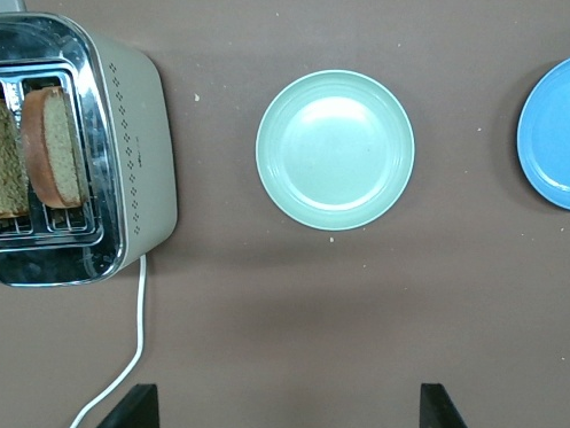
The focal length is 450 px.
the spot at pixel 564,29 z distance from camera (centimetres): 53
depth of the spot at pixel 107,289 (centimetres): 64
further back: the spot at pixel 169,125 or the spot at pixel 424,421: spot at pixel 169,125
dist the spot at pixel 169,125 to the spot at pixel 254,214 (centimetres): 16
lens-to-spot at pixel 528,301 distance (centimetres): 59
